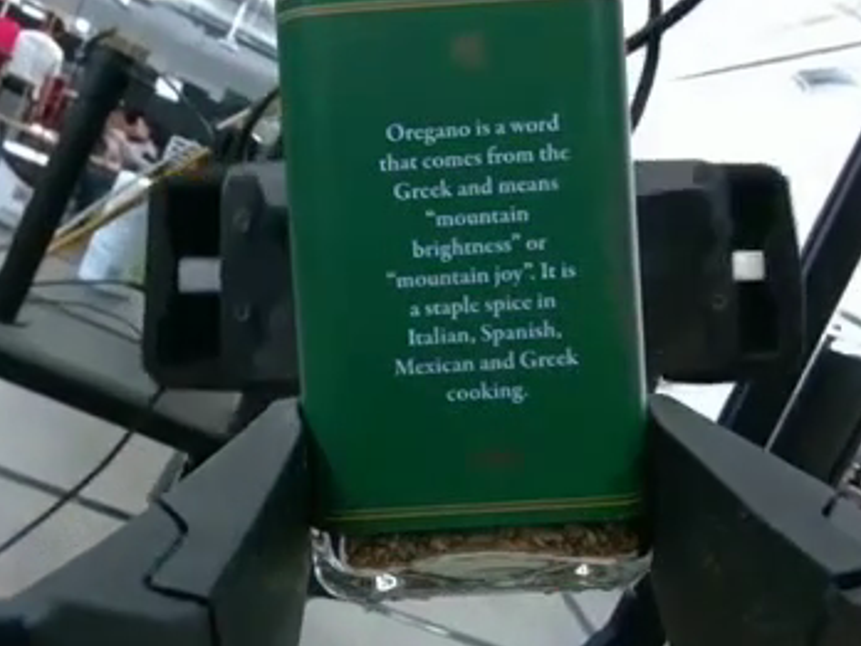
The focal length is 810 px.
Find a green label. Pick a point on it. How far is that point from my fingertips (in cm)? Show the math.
Where the fingertips would meet: at (467, 432), depth ≈ 11.0 cm
Green label: at (454, 82), depth ≈ 9.1 cm
Ahead = object depth − fingertip depth = 9.1 − 11.0 = -1.9 cm
Right of the fingertips ≈ -0.3 cm
Down from the fingertips ≈ -4.3 cm
Total distance = √(ahead² + right² + down²) = √((-1.9)² + (-0.3)² + (-4.3)²) = 4.7 cm
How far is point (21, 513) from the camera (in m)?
2.590
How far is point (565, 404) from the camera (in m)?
0.091
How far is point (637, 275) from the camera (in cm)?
9.4
